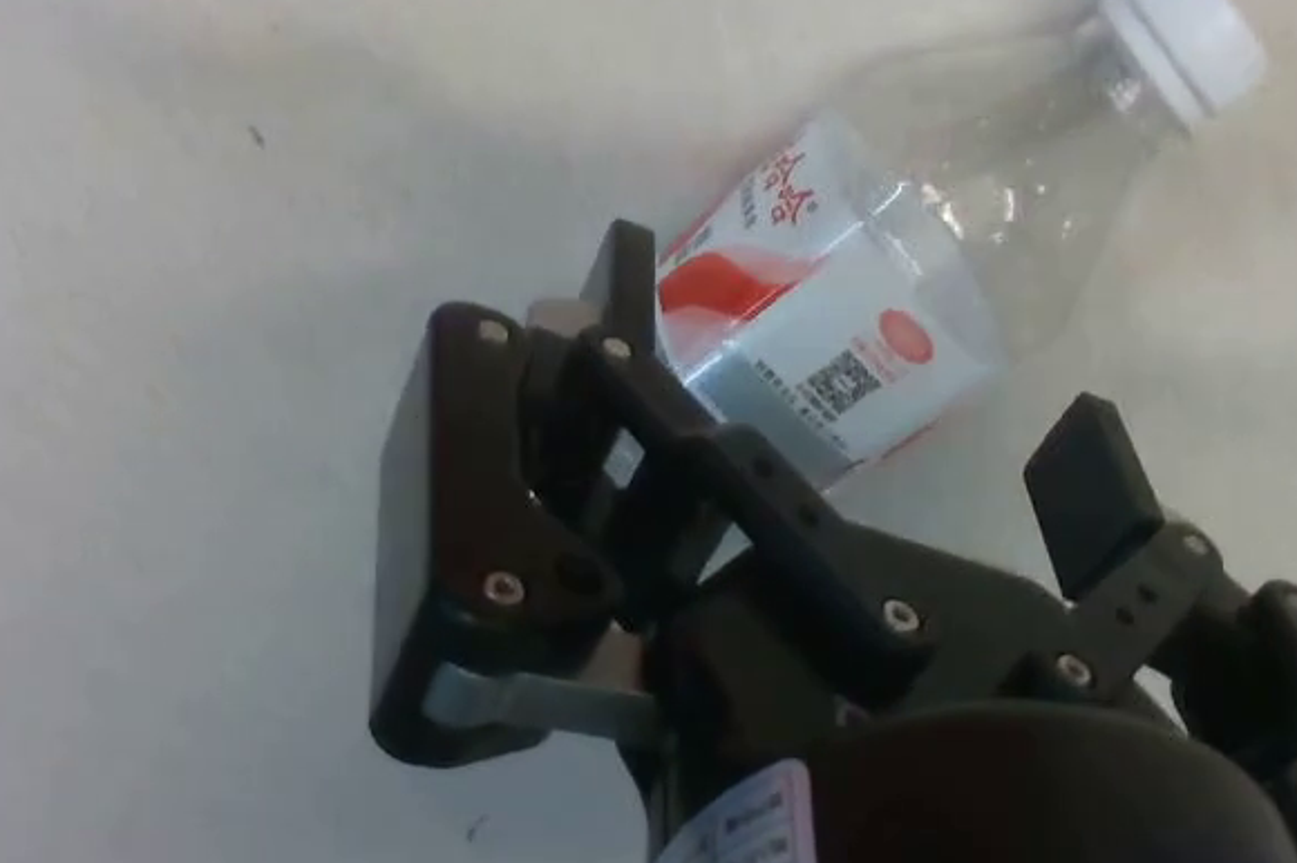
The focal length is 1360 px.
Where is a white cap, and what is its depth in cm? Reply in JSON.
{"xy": [1175, 21], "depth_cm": 24.9}
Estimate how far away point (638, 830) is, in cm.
46.6
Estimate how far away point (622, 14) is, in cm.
29.2
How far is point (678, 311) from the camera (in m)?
0.282
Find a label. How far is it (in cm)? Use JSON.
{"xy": [857, 318], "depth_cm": 26.6}
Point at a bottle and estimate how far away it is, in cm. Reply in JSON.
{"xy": [913, 249], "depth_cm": 26.0}
